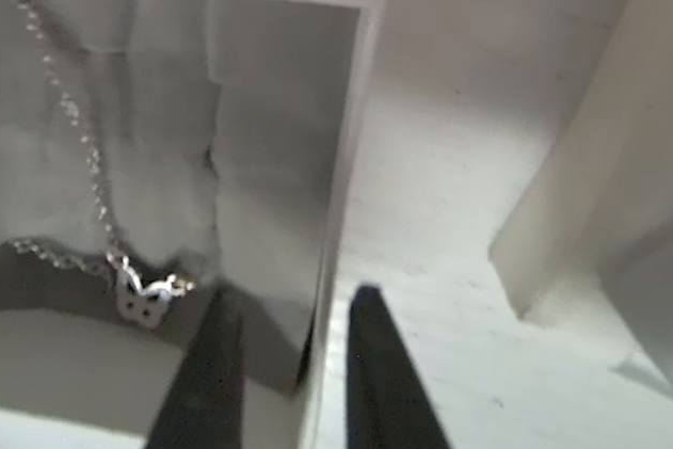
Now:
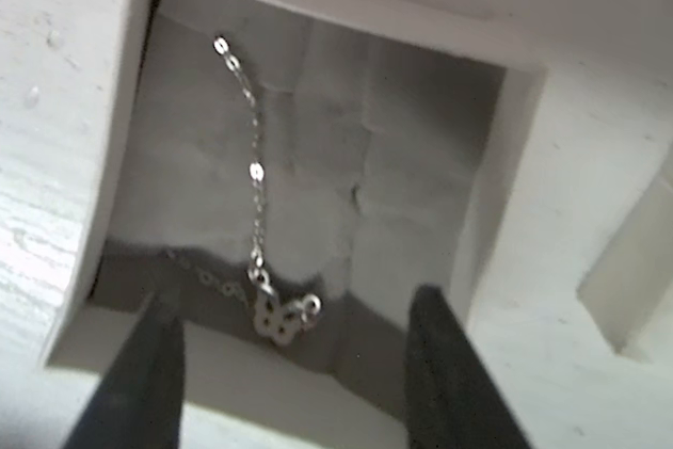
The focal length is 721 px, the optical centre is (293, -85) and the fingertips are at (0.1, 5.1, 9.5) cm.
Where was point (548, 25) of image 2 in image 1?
out of view
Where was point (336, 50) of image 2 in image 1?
out of view
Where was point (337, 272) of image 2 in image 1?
[202, 243]
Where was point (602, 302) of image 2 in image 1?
[510, 263]
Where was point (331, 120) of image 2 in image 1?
[171, 79]
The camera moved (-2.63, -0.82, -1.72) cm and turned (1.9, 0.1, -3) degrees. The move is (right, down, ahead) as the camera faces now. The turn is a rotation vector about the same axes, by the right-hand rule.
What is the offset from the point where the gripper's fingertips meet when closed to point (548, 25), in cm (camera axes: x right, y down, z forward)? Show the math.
In image 1: out of view, so can't triangulate
Depth ≈ 14.9 cm
Right of the camera ≈ 5.3 cm
Down from the camera ≈ 2.1 cm
Offset = (right, down, depth) - fingertips = (5.3, 2.1, 14.9) - (0.1, 5.1, 9.5) = (5.2, -3.0, 5.4) cm
Between the fingers? no
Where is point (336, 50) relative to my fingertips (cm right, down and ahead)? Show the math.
In image 1: out of view, so can't triangulate
Depth ≈ 14.5 cm
Right of the camera ≈ 0.9 cm
Down from the camera ≈ 2.5 cm
Offset = (right, down, depth) - fingertips = (0.9, 2.5, 14.5) - (0.1, 5.1, 9.5) = (0.8, -2.6, 5.0) cm
Between the fingers? no
